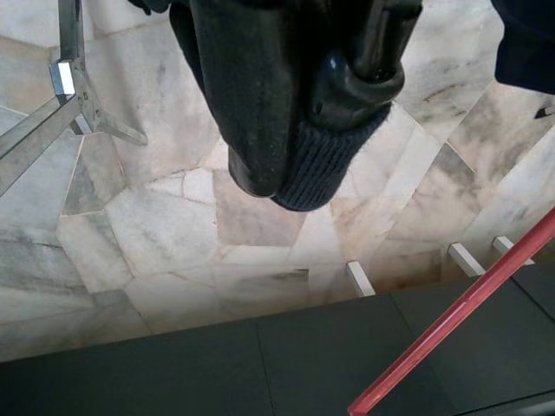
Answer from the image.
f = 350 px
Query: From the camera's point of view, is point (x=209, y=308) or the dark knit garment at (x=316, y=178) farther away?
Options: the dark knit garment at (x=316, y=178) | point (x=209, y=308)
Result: point (x=209, y=308)
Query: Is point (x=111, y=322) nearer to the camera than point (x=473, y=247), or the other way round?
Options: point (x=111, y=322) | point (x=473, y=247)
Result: point (x=111, y=322)
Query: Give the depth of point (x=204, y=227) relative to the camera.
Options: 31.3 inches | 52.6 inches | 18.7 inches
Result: 31.3 inches
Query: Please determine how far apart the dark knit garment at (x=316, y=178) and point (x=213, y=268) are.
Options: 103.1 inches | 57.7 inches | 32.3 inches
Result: 32.3 inches
